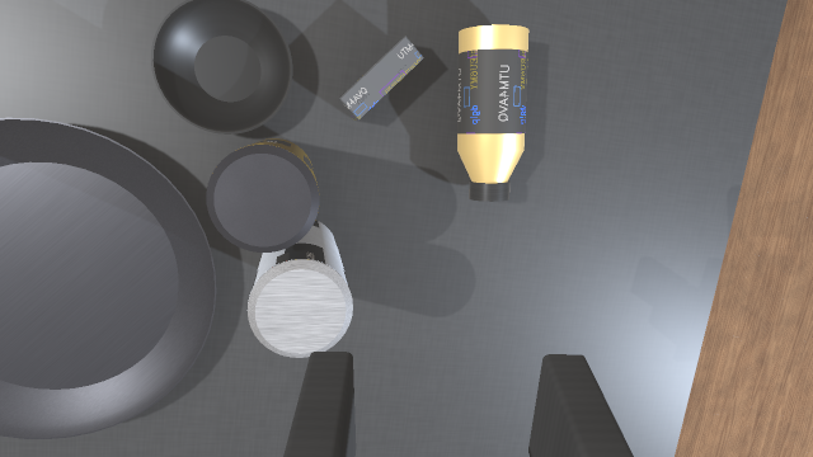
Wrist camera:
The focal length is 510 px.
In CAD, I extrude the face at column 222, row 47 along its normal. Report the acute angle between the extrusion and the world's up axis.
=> about 0°
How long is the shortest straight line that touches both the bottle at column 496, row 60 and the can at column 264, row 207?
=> about 10.5 cm
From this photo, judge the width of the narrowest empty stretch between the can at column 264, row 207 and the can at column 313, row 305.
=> about 0.6 cm
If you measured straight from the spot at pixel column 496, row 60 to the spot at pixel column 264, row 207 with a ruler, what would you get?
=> about 18.9 cm
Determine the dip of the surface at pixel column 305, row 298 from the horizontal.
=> about 0°
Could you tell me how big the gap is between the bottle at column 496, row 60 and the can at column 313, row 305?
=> about 10.3 cm
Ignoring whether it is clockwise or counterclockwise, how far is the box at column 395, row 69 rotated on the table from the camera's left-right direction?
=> about 43°
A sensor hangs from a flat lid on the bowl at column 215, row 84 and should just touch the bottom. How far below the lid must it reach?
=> about 2.0 cm
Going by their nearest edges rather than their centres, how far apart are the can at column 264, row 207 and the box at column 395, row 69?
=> about 4.2 cm
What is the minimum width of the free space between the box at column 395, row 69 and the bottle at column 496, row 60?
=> about 2.7 cm
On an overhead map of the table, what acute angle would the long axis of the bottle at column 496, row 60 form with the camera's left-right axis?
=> about 90°
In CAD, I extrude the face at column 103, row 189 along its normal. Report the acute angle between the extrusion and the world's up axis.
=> about 0°
